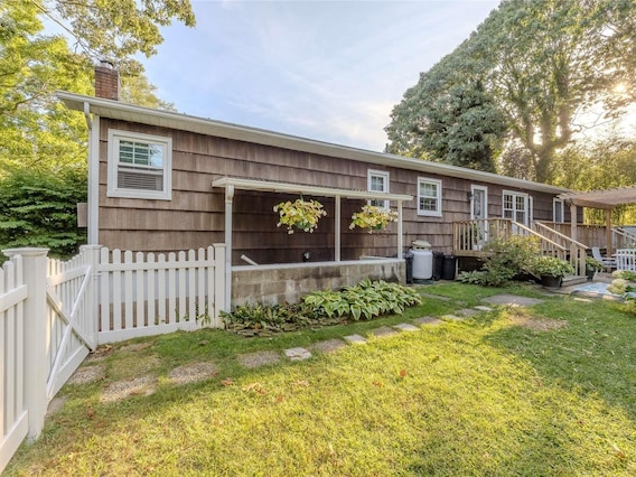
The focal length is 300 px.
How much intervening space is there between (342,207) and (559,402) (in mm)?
5459

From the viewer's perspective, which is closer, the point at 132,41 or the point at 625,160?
the point at 132,41

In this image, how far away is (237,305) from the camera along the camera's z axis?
14.8 ft

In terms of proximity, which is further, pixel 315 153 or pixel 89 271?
pixel 315 153

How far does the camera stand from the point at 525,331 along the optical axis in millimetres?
3778

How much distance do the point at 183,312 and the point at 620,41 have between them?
1982cm

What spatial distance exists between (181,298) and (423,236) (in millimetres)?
6535

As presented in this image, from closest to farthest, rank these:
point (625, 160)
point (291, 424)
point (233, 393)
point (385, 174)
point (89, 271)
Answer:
1. point (291, 424)
2. point (233, 393)
3. point (89, 271)
4. point (385, 174)
5. point (625, 160)

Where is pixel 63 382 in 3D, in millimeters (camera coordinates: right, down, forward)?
(-2164, 1228, 2699)

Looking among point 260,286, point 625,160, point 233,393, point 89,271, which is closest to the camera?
point 233,393

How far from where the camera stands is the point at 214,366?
3022 millimetres

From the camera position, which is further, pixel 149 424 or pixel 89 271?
pixel 89 271

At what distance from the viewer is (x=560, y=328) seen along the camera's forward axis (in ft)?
12.8

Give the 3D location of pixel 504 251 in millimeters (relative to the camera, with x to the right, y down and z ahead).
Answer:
(4514, 308, 7026)

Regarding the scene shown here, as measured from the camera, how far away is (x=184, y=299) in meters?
4.15

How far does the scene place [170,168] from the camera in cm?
524

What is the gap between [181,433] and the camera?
6.51 feet

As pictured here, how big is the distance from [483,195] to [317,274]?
7.58 m

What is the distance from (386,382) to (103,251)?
3.60 m

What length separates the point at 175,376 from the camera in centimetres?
282

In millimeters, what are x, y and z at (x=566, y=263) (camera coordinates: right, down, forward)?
(6068, 612, 7026)

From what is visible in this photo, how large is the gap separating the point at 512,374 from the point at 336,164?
552 cm

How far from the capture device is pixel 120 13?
7.44 metres
